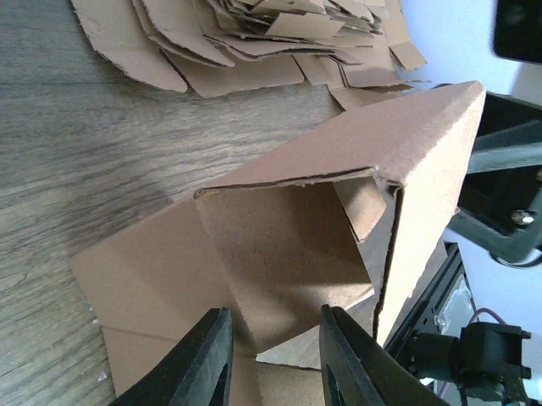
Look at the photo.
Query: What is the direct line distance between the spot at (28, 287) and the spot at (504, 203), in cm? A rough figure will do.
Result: Just about 27 cm.
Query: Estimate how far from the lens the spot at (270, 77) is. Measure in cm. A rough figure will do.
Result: 36 cm.
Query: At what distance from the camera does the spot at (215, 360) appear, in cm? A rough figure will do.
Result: That's 7 cm.
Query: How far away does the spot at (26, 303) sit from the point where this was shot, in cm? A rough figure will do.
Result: The camera is 20 cm from the spot at (26, 303).
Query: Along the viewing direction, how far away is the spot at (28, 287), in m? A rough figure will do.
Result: Depth: 0.20 m.
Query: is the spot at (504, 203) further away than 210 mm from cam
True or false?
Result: False
